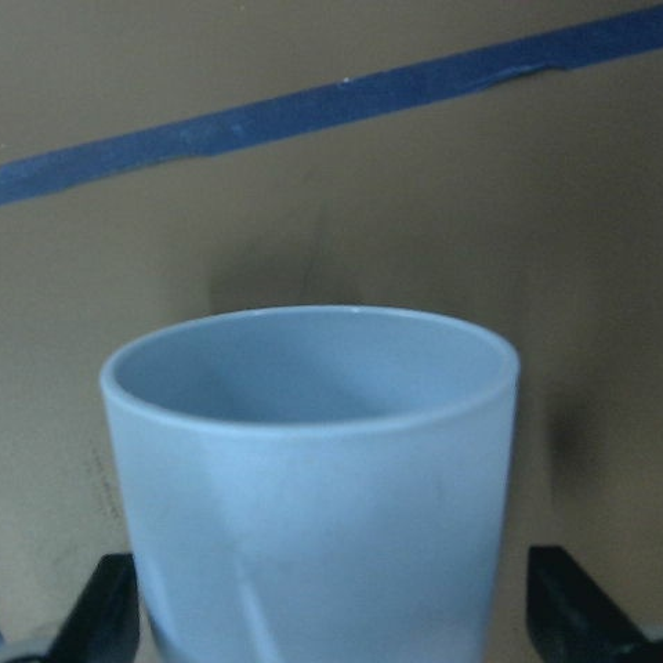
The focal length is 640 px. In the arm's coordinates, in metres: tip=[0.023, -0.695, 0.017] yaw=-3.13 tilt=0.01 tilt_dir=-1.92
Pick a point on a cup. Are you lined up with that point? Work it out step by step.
Cup: at (312, 455)
Where the gripper would land: (324, 539)
Error right in the picture: about -0.006 m
Error up in the picture: about 0.043 m
Picture right, in the arm's axes = (cos(yaw), sin(yaw)) = (cos(-3.13), sin(-3.13)) = (-1.000, -0.012)
Picture up, in the arm's axes = (-sin(yaw), cos(yaw)) = (0.012, -1.000)
Move = error right * picture right + error up * picture up = -0.006 * (-1.000, -0.012) + 0.043 * (0.012, -1.000) = (0.007, -0.043) m
New position = tip + move = (0.023, -0.695) + (0.007, -0.043) = (0.030, -0.738) m
Length of the move = sqrt(0.007^2 + (-0.043)^2) = 0.044 m
Lined up (within 0.02 m)? 0.044 >= 0.02, so no
